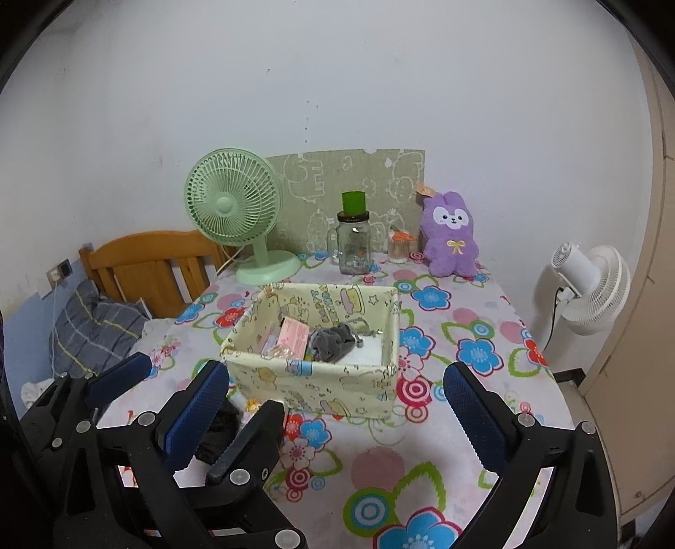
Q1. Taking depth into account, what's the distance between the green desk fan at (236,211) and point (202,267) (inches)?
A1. 16.7 inches

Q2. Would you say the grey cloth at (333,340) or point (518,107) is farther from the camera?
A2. Point (518,107)

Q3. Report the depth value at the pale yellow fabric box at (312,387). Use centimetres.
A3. 26.1 centimetres

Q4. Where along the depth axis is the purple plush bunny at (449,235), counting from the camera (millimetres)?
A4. 541 millimetres

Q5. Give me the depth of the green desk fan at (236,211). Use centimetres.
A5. 46.5 centimetres

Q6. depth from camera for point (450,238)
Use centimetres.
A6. 54.0 centimetres

